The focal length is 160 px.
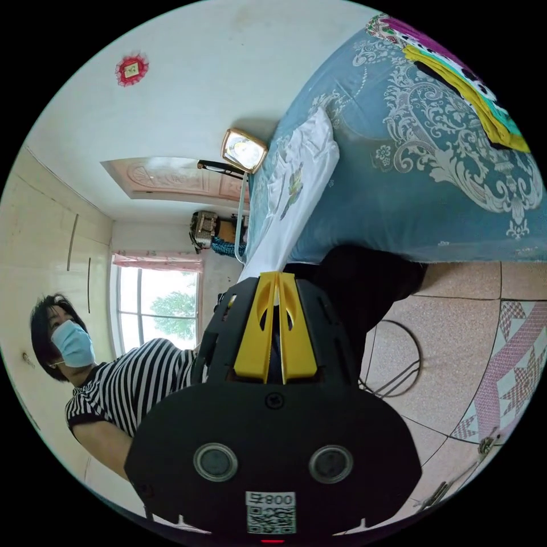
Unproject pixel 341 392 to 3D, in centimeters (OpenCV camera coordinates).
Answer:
(2.4, 4.2, 4.6)

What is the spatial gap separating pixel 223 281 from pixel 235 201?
6.735 ft

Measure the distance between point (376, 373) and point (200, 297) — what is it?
395.1 cm

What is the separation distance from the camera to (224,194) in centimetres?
254.0

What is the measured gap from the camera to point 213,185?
2.25m

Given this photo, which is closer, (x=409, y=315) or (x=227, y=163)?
(x=409, y=315)

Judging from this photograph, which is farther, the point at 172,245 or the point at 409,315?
the point at 172,245

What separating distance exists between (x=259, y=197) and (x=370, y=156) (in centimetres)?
116.1

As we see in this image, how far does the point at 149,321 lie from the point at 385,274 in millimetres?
5088

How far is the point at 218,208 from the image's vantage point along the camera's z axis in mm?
2859

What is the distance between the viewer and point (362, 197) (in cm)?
35.2

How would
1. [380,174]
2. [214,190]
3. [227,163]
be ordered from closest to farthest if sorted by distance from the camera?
1. [380,174]
2. [227,163]
3. [214,190]

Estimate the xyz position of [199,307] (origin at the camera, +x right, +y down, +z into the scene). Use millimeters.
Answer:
(-1971, 782, 3801)

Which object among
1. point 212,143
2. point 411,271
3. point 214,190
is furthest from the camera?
point 214,190

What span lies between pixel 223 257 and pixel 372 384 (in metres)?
3.94

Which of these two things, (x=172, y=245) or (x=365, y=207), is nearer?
(x=365, y=207)

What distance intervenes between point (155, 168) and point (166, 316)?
3597 mm

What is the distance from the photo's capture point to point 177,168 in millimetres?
1678

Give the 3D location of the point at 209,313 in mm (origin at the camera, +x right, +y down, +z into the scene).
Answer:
(-1703, 942, 3841)

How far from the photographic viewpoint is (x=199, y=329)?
3785 millimetres

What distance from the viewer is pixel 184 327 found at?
12.666 ft

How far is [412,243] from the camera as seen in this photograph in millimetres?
282

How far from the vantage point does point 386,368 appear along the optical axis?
793 mm
